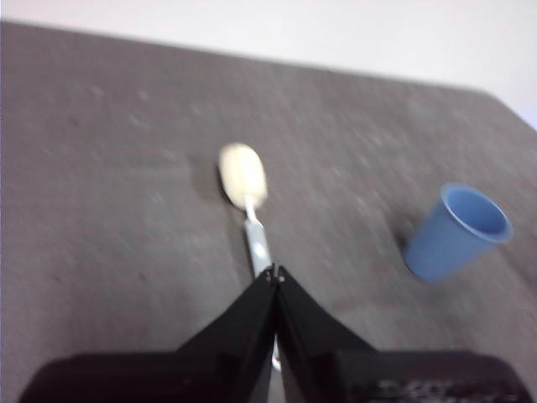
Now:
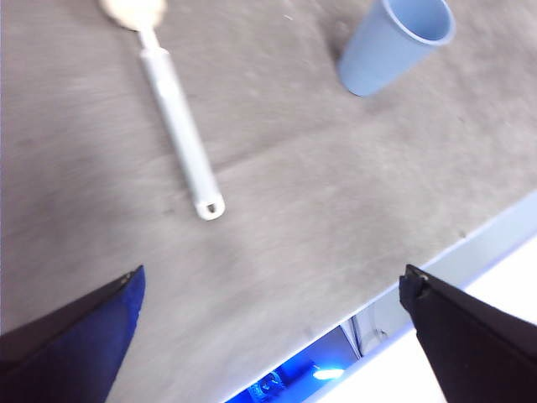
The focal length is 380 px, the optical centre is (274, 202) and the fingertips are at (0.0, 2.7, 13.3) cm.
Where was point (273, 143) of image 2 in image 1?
[342, 309]
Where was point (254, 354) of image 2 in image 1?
out of view
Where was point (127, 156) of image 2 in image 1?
[218, 299]
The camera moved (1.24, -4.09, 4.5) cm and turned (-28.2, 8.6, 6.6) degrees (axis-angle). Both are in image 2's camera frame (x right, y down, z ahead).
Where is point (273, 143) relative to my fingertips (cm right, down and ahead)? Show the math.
Same point in image 1: (342, 309)
Lens distortion: small
Without the rotation = (342, 309) rotated by (28.2, -8.6, -6.6) degrees = (284, 113)
Parallax in y = 113 - 143 = -30 px
Pixels from centre = 113 - 202 = -89 px
Depth = (focal length * move down - pixels from centre * move ahead) / parallax = (380 * (-4.09) - (-89) * 4.5) / (-30) = (-1554.2 - (-400.5)) / (-30) = -1153.7 / (-30) = 38.5 cm
Right of the camera = (x - centre x) * depth / focal length = (273 - 274) * 38.5 / 380 = -0.1 cm
Down from the camera = (y - centre y) * depth / focal length = (143 - 202) * 38.5 / 380 = -6.0 cm
Offset = (right, down, depth) - fingertips = (-0.1, -6.0, 38.5) - (0.0, 2.7, 13.3) = (-0.1, -8.7, 25.2) cm
Between the fingers? no
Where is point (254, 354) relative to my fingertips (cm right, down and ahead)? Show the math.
Same point in image 1: out of view, so can't triangulate
Depth by eye ~ 30.6 cm
Right of the camera = (x - centre x) * depth / focal length = (254 - 274) * 30.6 / 380 = -1.6 cm
Down from the camera = (y - centre y) * depth / focal length = (354 - 202) * 30.6 / 380 = 12.2 cm
Offset = (right, down, depth) - fingertips = (-1.6, 12.2, 30.6) - (0.0, 2.7, 13.3) = (-1.6, 9.5, 17.3) cm
Between the fingers? no
